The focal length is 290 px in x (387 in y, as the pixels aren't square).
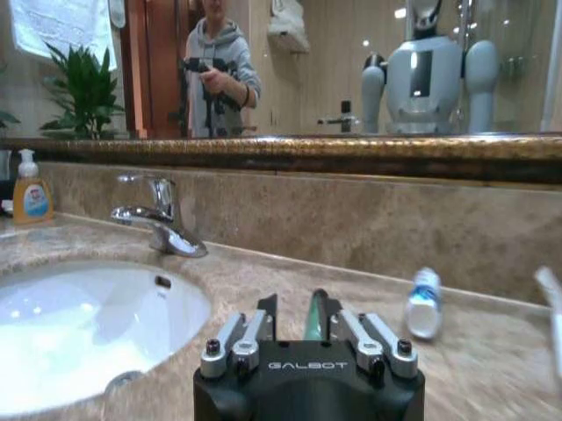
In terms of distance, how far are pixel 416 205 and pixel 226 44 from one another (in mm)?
1150

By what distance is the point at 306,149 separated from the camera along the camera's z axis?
1.693ft

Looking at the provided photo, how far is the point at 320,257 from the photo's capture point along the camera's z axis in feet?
1.75

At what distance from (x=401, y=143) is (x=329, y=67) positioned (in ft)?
6.89

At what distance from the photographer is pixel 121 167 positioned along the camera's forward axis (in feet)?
2.52

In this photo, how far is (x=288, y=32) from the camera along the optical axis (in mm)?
1967

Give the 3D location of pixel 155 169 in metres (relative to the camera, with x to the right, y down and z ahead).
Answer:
(-0.328, -0.089, 0.725)

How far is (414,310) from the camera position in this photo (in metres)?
0.32

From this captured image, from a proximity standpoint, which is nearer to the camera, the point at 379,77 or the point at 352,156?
the point at 352,156

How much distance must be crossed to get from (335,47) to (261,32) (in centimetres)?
74.0

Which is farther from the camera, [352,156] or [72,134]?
[72,134]

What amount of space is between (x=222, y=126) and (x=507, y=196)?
3.878 feet

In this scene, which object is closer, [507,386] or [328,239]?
[507,386]

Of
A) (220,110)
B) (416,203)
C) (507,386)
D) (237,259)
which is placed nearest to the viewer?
(507,386)

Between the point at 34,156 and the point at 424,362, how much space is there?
1200 mm

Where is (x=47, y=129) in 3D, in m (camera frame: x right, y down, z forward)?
(-0.873, -0.240, 1.042)

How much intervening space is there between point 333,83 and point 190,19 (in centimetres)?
116.0

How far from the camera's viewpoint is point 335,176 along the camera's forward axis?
1.665ft

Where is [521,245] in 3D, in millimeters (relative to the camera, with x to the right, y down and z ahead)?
(333, 31, 397)

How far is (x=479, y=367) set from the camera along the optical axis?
0.29 metres

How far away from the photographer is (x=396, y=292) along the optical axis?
0.44m

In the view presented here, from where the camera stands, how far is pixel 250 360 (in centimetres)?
12.1

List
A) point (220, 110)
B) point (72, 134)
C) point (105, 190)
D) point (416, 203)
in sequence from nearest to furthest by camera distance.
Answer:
point (416, 203) → point (105, 190) → point (72, 134) → point (220, 110)
